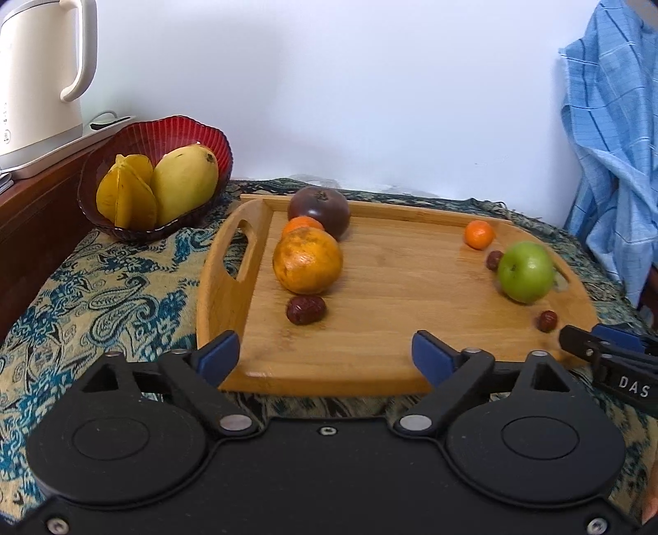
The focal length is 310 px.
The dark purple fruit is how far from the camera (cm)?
Roughly 29.6 cm.
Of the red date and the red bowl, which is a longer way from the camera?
The red bowl, it's more distant.
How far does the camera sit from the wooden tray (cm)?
It's about 24.1 cm away.
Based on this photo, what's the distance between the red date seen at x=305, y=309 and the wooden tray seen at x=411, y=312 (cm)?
They're about 8.8 cm apart.
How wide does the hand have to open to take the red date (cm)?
Around 2.9 cm, I'd say.
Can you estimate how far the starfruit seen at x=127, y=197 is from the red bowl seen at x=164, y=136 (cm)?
About 17.7 cm, straight-line.
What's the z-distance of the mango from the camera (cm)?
That's 30.0 cm.
